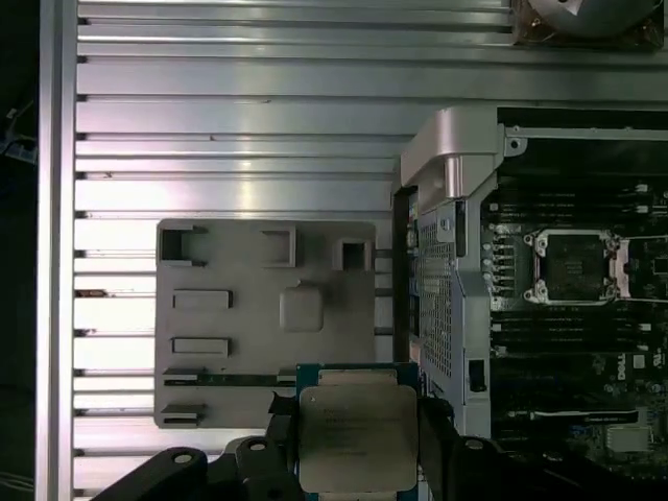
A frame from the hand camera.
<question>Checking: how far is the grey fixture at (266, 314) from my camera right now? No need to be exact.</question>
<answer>41 cm</answer>
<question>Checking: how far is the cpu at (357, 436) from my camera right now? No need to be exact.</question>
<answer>15 cm</answer>
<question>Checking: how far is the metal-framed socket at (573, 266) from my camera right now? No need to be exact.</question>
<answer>41 cm</answer>
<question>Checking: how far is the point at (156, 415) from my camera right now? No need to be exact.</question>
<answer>40 cm</answer>
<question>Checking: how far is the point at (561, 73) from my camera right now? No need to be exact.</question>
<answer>44 cm</answer>
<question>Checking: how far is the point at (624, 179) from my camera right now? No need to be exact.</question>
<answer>41 cm</answer>
